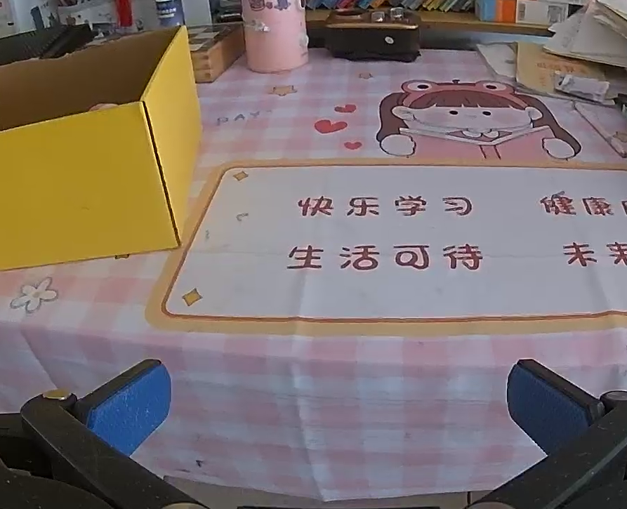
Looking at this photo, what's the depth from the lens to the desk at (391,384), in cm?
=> 29.6
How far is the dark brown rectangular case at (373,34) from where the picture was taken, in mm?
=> 668
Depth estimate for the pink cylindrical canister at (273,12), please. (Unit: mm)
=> 625
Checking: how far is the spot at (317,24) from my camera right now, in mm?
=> 752
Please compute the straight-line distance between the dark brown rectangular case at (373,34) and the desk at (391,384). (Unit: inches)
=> 20.8
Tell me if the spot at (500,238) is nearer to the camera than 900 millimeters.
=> Yes
